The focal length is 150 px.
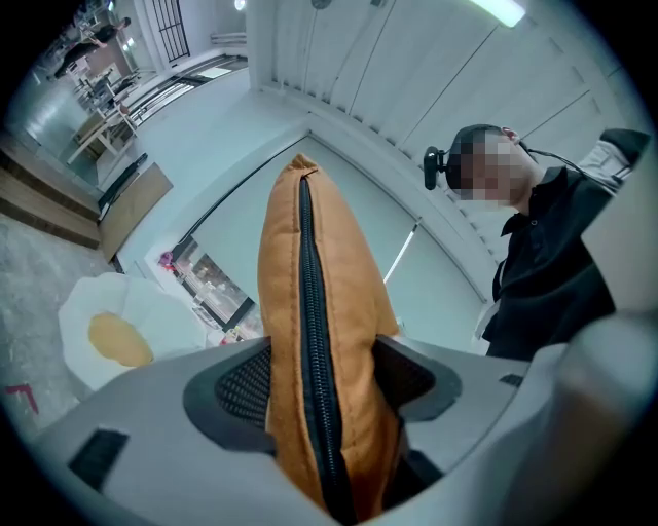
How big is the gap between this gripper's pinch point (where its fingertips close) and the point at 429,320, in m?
1.86

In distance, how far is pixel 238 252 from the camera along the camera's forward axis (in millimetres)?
1274

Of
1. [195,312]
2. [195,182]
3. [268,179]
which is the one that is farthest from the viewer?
[268,179]

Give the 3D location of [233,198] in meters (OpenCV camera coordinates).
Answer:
(-0.975, -0.642, 1.377)

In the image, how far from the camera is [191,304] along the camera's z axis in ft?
3.37

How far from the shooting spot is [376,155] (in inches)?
59.64

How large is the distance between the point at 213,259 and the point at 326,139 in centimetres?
186.1

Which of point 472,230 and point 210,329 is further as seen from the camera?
point 472,230

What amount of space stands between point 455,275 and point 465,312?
51.8 cm

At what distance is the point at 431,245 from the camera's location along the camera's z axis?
1.69 metres

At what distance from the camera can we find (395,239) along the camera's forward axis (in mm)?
1571

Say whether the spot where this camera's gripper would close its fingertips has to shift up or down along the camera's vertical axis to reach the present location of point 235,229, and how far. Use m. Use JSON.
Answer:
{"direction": "up", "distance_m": 0.354}

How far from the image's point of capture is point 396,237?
1.58 metres

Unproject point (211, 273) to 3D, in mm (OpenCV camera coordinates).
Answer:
(-1192, 124, 1346)

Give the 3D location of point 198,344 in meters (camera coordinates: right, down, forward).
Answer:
(-0.803, 0.513, 0.721)

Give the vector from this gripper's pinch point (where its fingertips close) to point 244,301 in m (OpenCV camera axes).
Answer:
(-0.746, 0.293, 1.114)

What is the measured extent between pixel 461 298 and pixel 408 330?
0.94 meters

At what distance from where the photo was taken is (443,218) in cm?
156.2

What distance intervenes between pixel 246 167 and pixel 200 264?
1.11 metres

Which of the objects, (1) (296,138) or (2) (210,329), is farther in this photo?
(1) (296,138)

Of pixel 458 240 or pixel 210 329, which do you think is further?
pixel 458 240

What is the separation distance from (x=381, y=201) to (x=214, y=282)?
77.78 inches

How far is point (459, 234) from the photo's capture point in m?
1.57

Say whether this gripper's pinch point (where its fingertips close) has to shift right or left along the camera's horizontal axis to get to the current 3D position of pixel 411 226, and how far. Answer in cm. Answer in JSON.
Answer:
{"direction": "right", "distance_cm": 94.2}

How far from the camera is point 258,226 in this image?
1.35 metres

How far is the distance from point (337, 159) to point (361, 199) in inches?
24.35

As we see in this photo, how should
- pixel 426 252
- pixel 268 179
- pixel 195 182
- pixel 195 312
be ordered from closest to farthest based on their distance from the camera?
pixel 195 312, pixel 195 182, pixel 268 179, pixel 426 252
